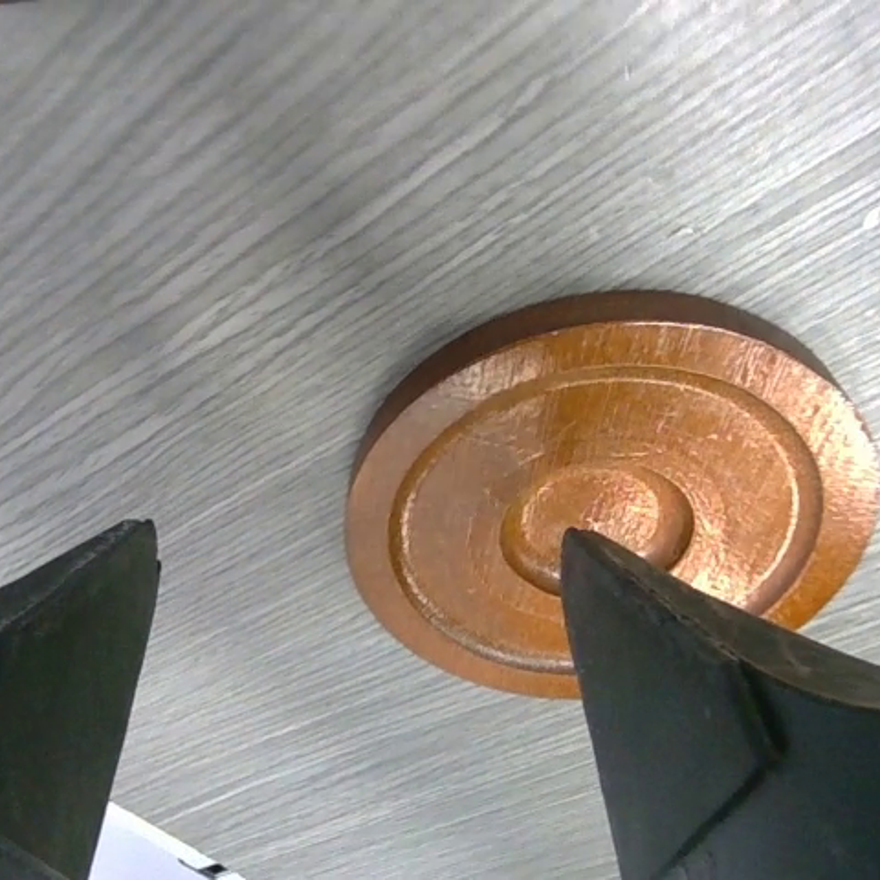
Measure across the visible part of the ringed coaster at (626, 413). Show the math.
Real size ≈ 10.6 cm
Edge pixels: (351, 564), (853, 407)
Size in pixels = √((853 - 351)² + (564 - 407)²) = 526 px
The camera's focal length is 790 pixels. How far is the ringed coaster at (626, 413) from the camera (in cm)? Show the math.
Depth = focal length × real size / size in pixels = 790 × 10.6 / 526 = 15.9 cm
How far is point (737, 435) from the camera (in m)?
0.152
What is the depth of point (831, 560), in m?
0.168
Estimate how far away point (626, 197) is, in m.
0.134
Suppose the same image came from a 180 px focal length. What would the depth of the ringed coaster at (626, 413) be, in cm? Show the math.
Depth = focal length × real size / size in pixels = 180 × 10.6 / 526 = 3.6 cm
